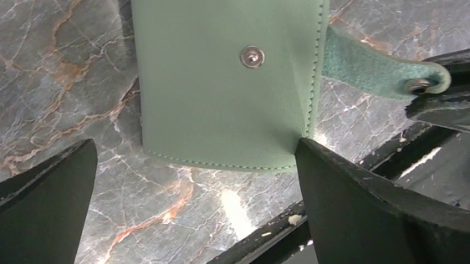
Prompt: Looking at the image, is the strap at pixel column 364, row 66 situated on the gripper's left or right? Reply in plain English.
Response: Right!

